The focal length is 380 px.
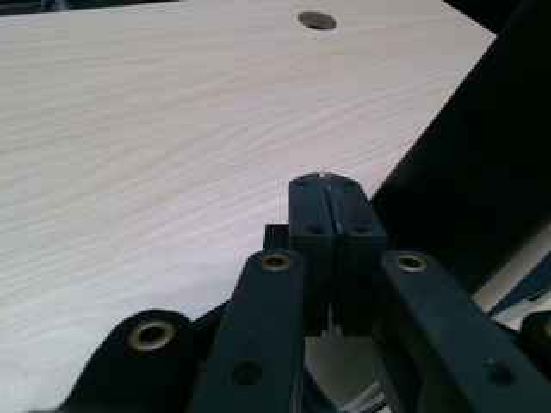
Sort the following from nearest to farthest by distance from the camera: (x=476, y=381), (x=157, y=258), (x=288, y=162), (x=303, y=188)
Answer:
1. (x=476, y=381)
2. (x=303, y=188)
3. (x=157, y=258)
4. (x=288, y=162)

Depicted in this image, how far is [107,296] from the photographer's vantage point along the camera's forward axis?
8.51 inches

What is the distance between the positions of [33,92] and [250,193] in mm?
202

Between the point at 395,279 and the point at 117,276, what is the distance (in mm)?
194

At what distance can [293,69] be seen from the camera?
0.387 m

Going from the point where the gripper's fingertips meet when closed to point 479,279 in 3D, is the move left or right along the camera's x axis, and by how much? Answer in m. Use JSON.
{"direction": "right", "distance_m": 0.035}

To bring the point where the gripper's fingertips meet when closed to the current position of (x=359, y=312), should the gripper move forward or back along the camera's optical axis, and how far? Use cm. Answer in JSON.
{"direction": "back", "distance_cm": 2.1}

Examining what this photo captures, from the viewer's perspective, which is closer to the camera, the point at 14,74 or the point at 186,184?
the point at 186,184

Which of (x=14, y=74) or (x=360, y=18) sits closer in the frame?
(x=14, y=74)

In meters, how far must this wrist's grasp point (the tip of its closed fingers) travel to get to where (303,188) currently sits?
0.014

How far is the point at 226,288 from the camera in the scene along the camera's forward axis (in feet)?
0.745

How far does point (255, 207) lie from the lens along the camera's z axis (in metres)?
0.268

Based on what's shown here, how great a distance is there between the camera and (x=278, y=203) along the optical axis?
0.895 ft

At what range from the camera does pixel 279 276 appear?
0.073 m

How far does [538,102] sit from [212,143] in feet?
0.826

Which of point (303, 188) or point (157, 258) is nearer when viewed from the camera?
point (303, 188)

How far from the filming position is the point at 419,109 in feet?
1.218

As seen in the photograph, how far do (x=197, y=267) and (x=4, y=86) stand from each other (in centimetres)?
23.3

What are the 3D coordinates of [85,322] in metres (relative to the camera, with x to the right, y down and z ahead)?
(-0.102, 0.063, 0.206)

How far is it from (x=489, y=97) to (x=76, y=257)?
0.753 ft

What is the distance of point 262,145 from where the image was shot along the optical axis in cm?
30.9

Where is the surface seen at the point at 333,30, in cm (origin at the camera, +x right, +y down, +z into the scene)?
(7.1, -21.7, 45.6)

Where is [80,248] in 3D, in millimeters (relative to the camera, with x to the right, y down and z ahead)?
(-118, 26, 233)

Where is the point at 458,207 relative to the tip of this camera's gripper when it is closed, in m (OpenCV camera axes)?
(0.031, -0.002, -0.017)

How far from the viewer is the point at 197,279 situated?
22.9 cm

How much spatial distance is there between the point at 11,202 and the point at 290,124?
212 millimetres

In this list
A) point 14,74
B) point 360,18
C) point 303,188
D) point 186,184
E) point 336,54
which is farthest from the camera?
point 360,18
